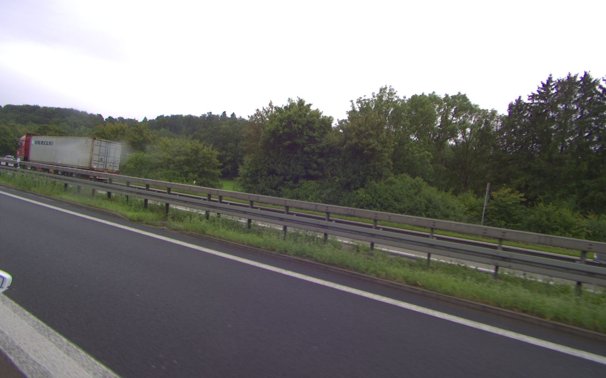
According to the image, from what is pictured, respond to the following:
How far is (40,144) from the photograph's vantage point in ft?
101

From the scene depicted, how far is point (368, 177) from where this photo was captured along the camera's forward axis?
25.2 meters

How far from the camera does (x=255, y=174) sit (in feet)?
103

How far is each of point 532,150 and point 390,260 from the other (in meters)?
47.3

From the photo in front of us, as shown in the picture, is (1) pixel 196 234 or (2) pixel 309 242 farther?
(1) pixel 196 234

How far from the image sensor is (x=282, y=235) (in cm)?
877

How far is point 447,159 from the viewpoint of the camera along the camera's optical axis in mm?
56454

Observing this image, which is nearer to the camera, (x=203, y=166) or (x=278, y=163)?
(x=278, y=163)

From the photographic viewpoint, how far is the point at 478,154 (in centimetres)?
4731

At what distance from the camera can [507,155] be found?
4282 centimetres

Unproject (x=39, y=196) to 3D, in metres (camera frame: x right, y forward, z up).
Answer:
(-12.19, 14.34, 0.03)

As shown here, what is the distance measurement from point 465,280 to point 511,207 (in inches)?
1119

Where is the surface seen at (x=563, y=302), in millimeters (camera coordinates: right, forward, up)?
(4270, 5137, -1672)

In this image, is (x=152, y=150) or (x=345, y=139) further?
(x=152, y=150)

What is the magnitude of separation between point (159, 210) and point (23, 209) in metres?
3.92

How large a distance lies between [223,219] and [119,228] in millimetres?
3523

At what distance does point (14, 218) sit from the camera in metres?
7.94

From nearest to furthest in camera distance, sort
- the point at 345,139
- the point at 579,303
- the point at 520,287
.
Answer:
the point at 579,303
the point at 520,287
the point at 345,139

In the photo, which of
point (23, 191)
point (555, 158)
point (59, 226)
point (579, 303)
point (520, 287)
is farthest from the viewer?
point (555, 158)

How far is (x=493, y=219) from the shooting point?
30.2 m

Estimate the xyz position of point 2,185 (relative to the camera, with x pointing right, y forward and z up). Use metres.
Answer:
(-16.04, 16.56, 0.62)

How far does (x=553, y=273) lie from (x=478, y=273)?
139 cm

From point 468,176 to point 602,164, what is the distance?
18318mm
